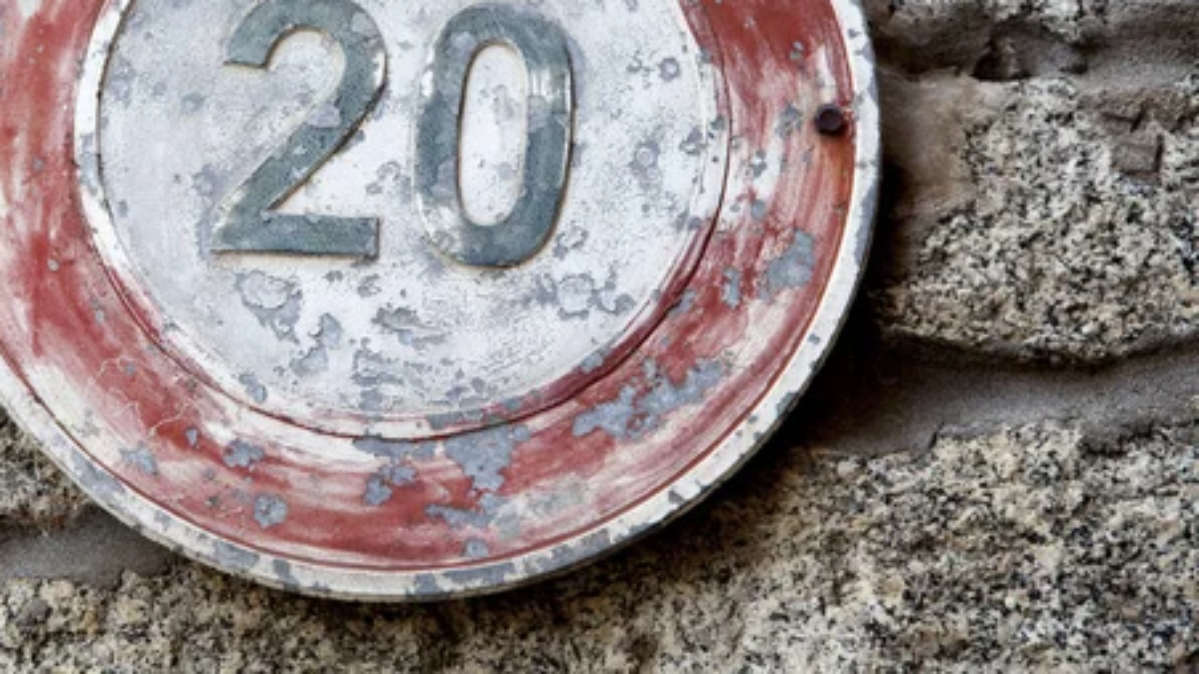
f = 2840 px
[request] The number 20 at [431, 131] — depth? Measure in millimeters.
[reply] 1208 mm
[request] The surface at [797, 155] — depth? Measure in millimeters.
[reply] 1187 mm
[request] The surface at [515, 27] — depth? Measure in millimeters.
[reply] 1215 mm
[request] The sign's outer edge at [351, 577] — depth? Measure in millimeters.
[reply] 1158 mm
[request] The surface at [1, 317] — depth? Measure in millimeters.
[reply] 1208 mm
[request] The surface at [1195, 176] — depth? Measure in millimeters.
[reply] 1205 mm
